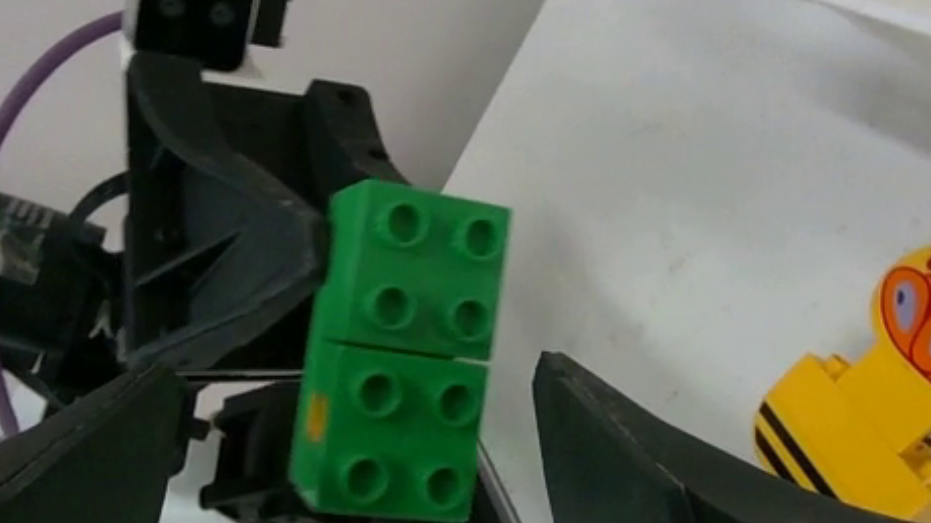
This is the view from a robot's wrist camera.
> Hey, how wide's the green brick at pixel (x=386, y=435)? Use cm.
3.7
> Between the green brick at pixel (x=386, y=435) and the yellow-orange lego at pixel (x=885, y=431), what's closest to the camera?
green brick
